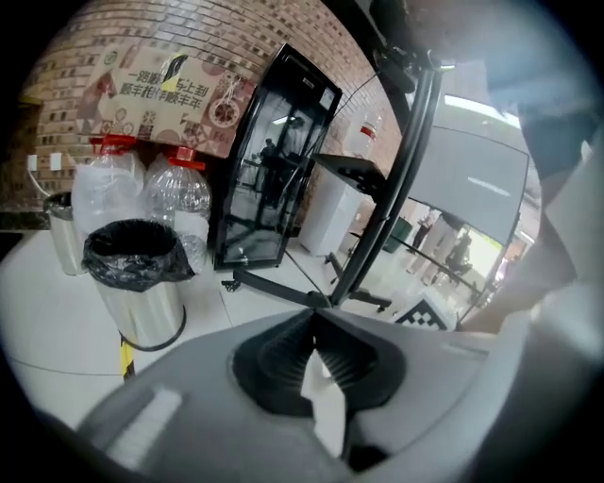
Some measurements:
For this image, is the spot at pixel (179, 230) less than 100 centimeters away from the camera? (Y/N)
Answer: Y
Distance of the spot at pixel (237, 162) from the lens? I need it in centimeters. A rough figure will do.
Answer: I'd say 44 centimeters.
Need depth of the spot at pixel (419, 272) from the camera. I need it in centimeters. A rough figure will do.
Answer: It's roughly 190 centimeters from the lens.
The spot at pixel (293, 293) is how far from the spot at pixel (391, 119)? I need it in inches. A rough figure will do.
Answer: approx 99 inches
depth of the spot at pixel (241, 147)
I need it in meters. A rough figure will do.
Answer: Estimated at 0.42 meters.
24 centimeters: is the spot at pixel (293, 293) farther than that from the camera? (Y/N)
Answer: Y
